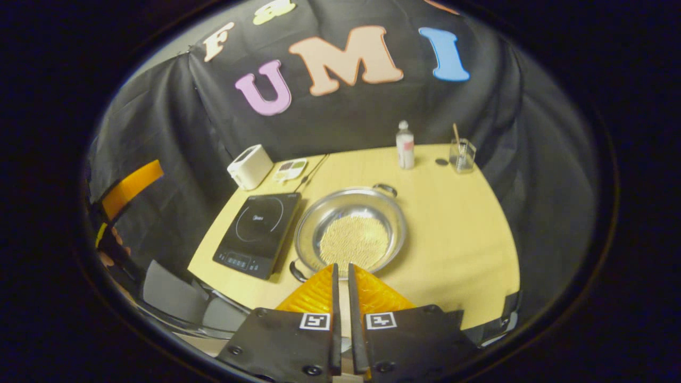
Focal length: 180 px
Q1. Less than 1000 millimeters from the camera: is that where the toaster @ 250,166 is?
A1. Yep.

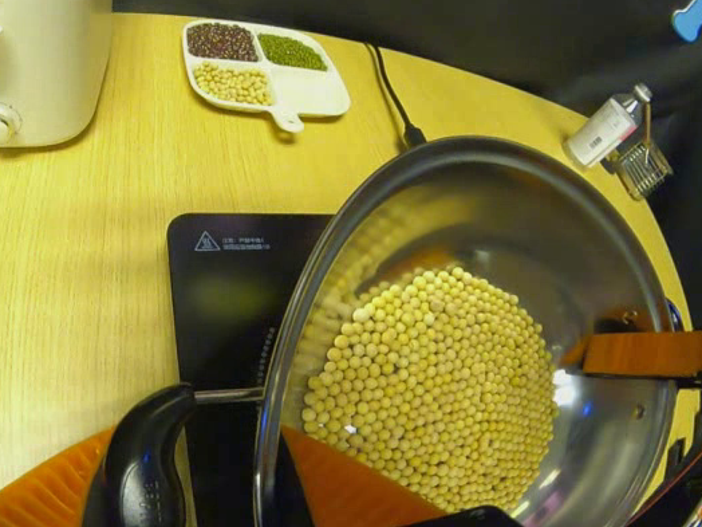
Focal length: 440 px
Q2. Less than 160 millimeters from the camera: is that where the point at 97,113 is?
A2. Nope.

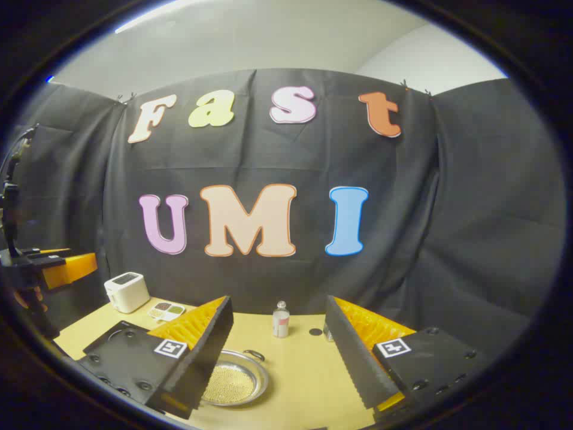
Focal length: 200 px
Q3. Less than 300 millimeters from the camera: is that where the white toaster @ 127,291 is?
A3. Nope.

